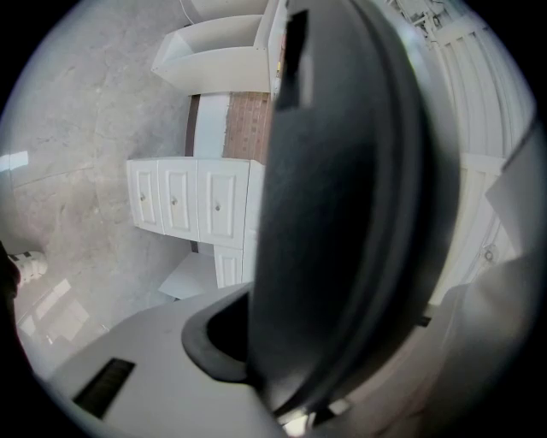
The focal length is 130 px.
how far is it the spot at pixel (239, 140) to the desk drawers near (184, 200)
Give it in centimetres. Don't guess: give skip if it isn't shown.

72.9 cm

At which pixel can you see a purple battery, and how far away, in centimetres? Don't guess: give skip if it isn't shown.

skip

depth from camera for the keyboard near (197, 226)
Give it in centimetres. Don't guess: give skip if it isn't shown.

skip

